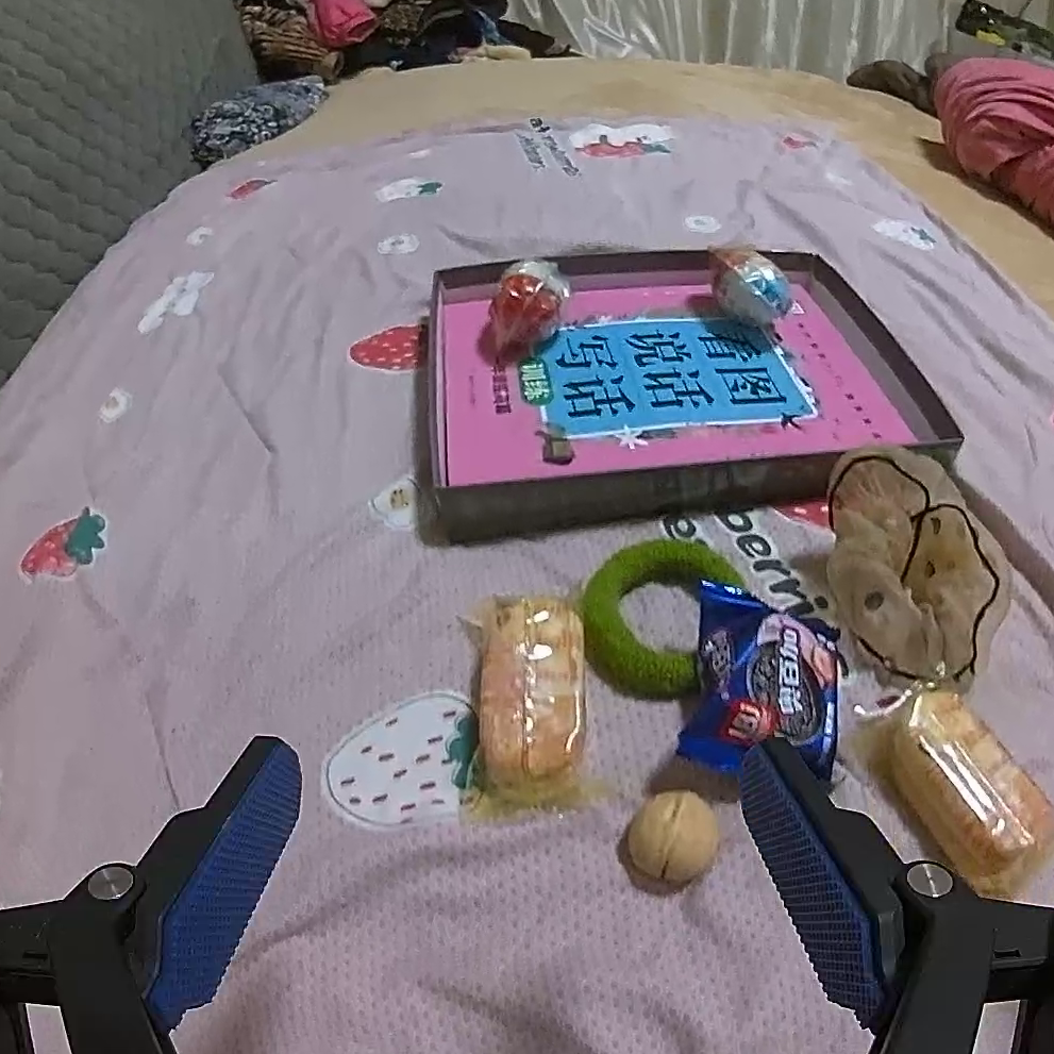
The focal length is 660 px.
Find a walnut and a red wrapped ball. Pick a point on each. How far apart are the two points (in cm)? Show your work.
Walnut: at (671, 840), depth ≈ 21.0 cm
Red wrapped ball: at (533, 298), depth ≈ 38.6 cm
Gap across the image ≈ 26.6 cm
Depth gap = 38.6 − 21.0 = 17.6 cm
Distance = √(gap across the image² + depth gap²) = √(26.6² + 17.6²) = 31.9 cm
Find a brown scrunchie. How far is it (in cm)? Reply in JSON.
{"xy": [910, 564], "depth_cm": 26.3}
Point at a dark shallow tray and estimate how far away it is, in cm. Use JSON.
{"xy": [687, 489], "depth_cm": 32.4}
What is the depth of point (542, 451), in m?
0.360
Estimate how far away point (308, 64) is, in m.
1.209
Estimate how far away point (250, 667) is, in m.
0.277
